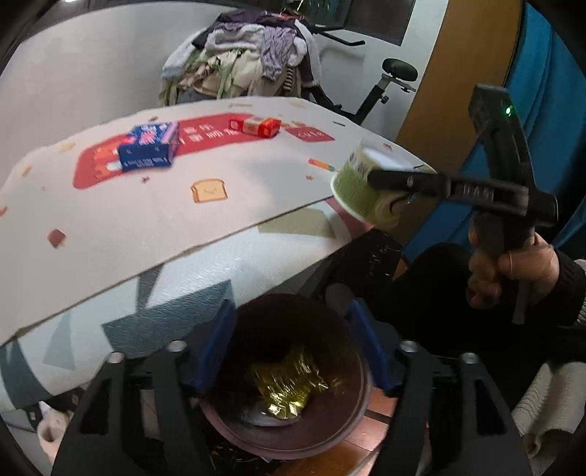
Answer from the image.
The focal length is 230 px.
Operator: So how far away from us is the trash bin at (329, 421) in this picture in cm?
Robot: 30.5 cm
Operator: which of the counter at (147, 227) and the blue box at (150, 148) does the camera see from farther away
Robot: the blue box
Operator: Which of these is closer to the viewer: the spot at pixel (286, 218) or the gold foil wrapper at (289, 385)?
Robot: the spot at pixel (286, 218)
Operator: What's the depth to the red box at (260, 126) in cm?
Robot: 36.7 cm
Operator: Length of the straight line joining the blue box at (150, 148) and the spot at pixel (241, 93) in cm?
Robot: 69.9 cm
